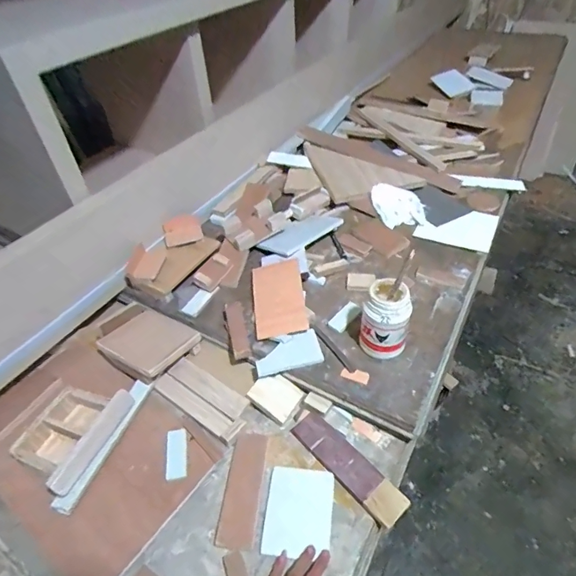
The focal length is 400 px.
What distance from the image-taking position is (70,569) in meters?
0.549

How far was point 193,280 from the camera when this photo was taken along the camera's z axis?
2.800ft

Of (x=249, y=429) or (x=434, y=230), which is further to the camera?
(x=434, y=230)

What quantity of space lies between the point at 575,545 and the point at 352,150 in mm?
1364

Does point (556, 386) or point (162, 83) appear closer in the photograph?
point (162, 83)

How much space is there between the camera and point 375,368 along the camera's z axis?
2.292ft

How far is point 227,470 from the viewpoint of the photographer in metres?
0.632

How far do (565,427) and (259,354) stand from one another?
1.334 m

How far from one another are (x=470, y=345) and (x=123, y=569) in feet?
5.118

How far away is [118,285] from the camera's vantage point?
865mm

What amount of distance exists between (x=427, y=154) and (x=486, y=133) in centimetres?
25.2

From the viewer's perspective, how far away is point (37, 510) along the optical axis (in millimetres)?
598

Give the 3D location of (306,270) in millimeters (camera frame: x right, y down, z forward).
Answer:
(39, -36, 839)

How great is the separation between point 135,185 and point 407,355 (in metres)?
0.680

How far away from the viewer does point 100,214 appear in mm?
866

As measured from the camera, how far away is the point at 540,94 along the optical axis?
5.139ft

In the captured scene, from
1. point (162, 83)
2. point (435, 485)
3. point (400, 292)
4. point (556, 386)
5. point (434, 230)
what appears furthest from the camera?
point (556, 386)

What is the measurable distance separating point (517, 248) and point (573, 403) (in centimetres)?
95.0

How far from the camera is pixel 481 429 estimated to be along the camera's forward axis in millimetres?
1463

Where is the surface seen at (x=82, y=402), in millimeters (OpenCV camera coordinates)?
(-356, 198, 694)

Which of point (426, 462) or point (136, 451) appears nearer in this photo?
point (136, 451)

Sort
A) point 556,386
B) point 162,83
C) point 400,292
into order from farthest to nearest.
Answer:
point 556,386 → point 162,83 → point 400,292

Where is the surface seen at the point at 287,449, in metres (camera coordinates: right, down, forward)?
(-0.001, 0.266, 0.659)
